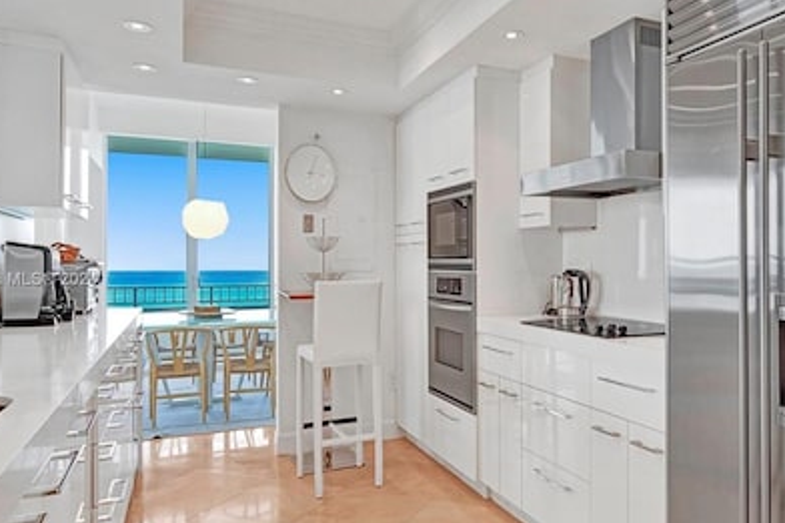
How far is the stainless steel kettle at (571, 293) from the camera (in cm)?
357.2
